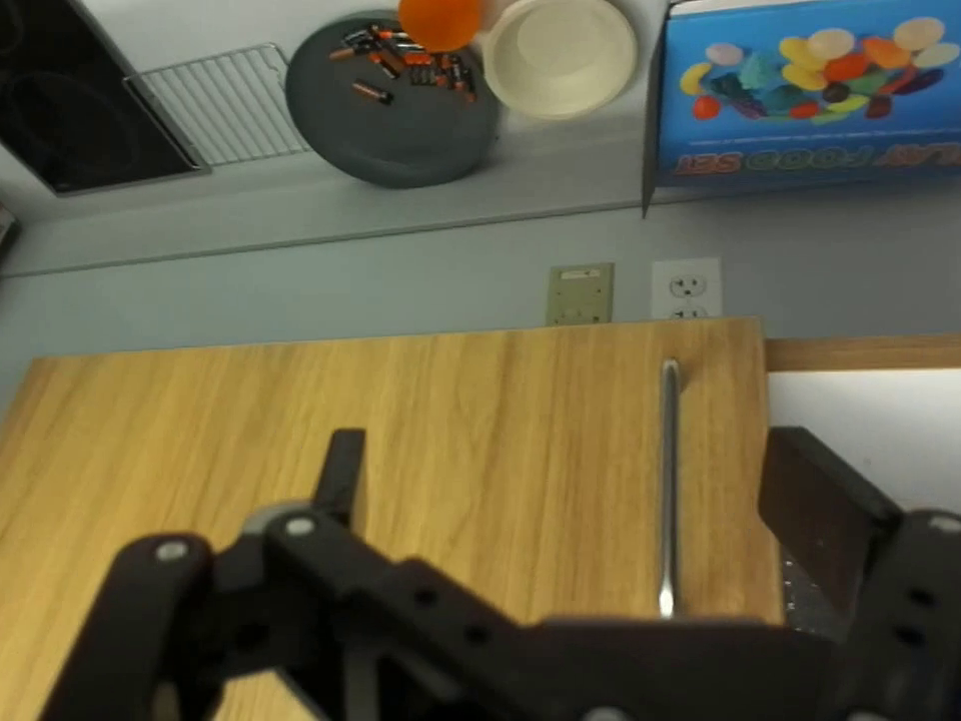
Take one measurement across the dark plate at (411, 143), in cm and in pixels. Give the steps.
True span ≈ 25.6 cm
Edge pixels: (291, 60), (490, 148)
Apparent span = √((490 − 291)² + (148 − 60)²) = 218 px
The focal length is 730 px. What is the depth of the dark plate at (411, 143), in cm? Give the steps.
Distance from the camera = focal length × true span / apparent span = 730 × 25.6 / 218 = 85.7 cm
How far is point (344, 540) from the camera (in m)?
0.113
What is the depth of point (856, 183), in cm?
73.5
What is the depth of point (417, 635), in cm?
8.5
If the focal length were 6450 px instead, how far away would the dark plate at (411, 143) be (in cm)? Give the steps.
Distance from the camera = focal length × true span / apparent span = 6450 × 25.6 / 218 = 757.4 cm
